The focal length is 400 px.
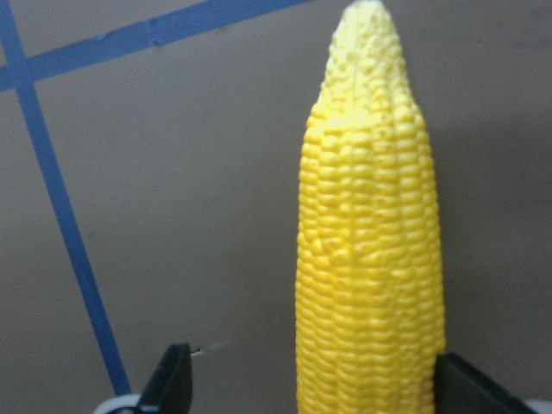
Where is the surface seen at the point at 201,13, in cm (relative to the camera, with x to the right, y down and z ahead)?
(-3.0, -7.3, 15.0)

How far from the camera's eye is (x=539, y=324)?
152 mm

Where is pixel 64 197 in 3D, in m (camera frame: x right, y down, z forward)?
(-0.098, -0.004, 0.181)

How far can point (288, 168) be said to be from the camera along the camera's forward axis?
157mm

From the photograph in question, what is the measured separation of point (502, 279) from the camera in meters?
0.151

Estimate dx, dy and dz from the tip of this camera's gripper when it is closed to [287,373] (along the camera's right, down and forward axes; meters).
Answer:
(-0.008, 0.017, 0.019)

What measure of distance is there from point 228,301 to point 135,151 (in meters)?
0.076

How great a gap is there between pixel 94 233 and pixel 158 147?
0.053 meters

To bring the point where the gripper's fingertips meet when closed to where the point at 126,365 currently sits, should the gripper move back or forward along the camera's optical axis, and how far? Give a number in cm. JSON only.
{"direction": "forward", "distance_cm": 3.6}

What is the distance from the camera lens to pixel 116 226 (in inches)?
7.04

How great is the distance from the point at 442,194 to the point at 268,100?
0.074 metres

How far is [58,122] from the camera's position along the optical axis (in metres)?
0.172

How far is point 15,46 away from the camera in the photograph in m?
0.168

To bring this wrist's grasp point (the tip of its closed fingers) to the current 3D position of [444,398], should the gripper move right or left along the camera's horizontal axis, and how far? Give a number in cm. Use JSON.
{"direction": "right", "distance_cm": 4.2}

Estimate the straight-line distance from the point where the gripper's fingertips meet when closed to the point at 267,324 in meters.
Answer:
0.024

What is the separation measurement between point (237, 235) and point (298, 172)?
0.124ft

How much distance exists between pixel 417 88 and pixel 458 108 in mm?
16

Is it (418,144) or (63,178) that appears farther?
(63,178)

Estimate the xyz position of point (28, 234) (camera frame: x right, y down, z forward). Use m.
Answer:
(-0.119, 0.013, 0.189)

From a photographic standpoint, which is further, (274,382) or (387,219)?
(274,382)

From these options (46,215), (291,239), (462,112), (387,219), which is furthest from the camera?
(46,215)

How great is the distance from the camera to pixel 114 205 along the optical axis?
0.177 m

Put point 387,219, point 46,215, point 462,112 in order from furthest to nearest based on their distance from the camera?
point 46,215 → point 462,112 → point 387,219

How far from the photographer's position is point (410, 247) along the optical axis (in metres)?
0.115

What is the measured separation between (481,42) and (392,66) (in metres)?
0.043

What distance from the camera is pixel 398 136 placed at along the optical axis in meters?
0.112

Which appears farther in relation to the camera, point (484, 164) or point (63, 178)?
point (63, 178)
